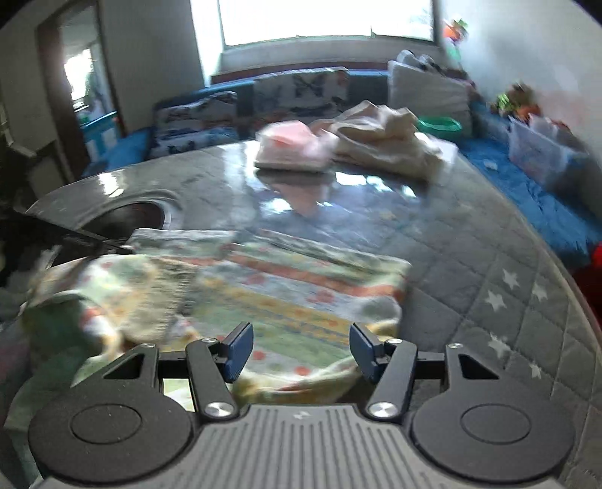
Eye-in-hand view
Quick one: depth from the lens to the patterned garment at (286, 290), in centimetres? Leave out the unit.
23.6
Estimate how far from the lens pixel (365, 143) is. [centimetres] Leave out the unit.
43.0
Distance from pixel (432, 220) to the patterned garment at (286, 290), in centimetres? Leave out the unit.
19.1
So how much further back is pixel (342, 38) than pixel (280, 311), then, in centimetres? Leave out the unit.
169.4
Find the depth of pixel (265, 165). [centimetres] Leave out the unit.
43.2
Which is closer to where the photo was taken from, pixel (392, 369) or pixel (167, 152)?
pixel (392, 369)
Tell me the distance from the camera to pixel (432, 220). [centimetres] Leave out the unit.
29.8
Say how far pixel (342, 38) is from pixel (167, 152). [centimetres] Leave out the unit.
184.4
